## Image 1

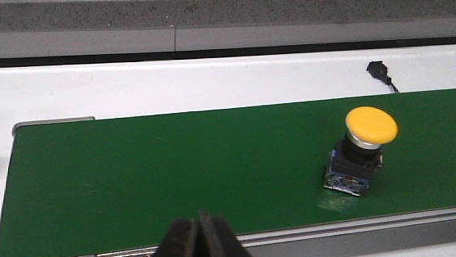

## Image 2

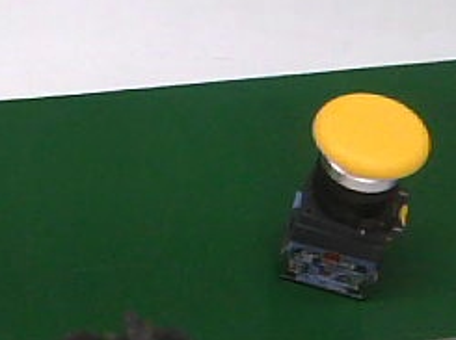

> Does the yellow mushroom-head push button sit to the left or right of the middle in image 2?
Right
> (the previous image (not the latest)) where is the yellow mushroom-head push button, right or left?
Right
